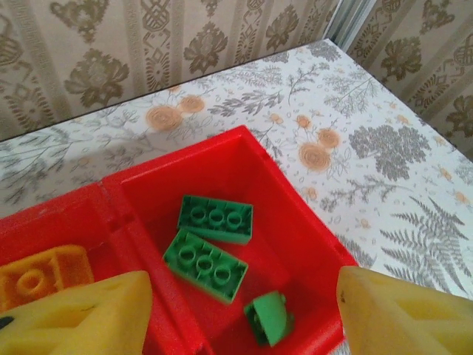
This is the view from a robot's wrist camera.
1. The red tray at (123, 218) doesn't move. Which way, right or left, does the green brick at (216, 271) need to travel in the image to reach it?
left
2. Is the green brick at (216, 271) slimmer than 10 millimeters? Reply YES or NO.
NO
